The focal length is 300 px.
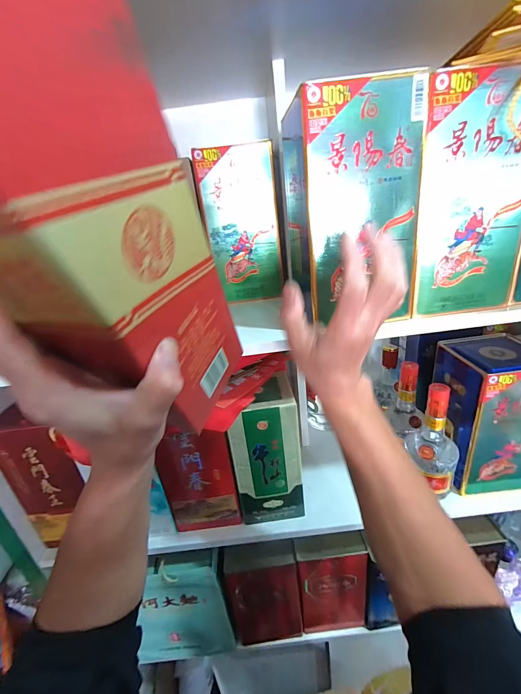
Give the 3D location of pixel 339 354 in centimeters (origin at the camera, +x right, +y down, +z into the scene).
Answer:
(7.7, 0.8, 29.7)

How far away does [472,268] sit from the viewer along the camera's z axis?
1.332 ft

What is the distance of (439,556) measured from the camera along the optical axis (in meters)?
0.288

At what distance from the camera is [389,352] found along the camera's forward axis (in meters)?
0.713

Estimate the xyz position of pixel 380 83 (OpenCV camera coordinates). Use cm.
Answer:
(12.6, -27.8, 32.1)

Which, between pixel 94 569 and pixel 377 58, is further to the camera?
pixel 377 58

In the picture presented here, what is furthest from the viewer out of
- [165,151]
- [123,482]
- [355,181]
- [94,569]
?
[355,181]

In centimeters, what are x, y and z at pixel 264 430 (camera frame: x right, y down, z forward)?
(0.6, 14.0, 50.5)

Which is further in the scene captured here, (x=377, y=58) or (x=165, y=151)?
(x=377, y=58)

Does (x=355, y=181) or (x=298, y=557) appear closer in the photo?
(x=355, y=181)

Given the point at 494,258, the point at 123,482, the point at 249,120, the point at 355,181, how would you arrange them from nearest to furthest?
the point at 123,482 < the point at 355,181 < the point at 494,258 < the point at 249,120

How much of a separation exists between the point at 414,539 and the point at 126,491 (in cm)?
27.7

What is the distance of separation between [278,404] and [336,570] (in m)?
0.397

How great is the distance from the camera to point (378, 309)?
0.288 m

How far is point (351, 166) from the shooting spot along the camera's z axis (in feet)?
1.134

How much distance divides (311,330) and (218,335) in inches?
3.84

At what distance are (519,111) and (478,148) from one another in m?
0.050

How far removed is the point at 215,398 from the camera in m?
0.302

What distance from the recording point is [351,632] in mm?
734

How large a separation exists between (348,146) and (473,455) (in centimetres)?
56.2

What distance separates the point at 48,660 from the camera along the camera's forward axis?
273 mm

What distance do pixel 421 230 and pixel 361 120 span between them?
149 mm

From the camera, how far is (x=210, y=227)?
567 mm
